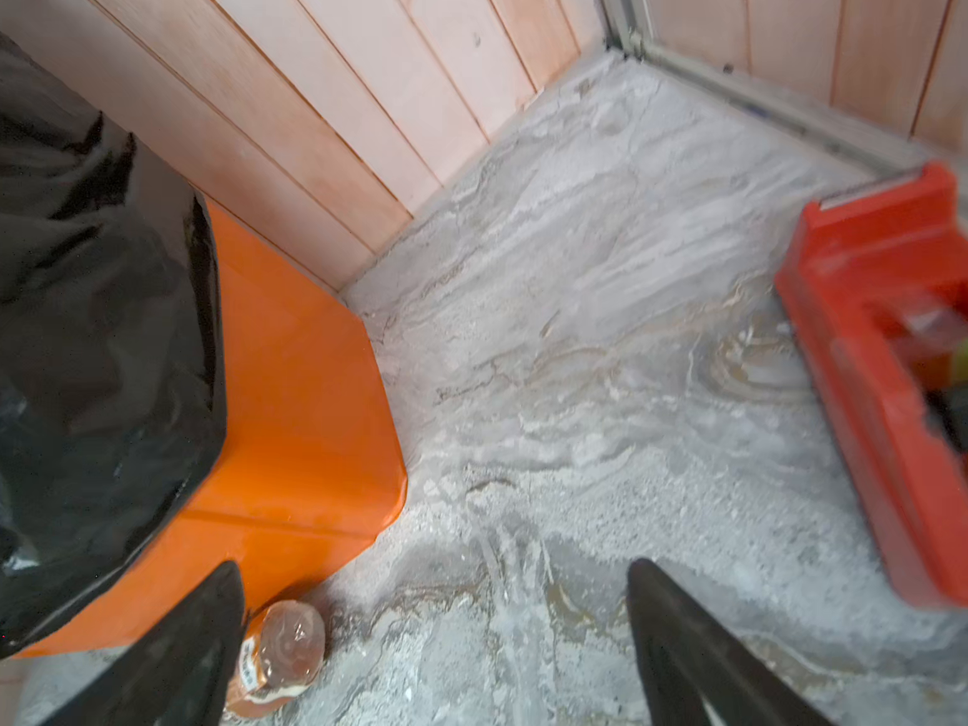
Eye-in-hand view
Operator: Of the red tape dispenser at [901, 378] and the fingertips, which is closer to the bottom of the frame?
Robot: the fingertips
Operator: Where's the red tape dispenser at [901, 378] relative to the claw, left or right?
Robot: right
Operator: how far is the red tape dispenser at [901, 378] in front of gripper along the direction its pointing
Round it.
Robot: 6 centimetres
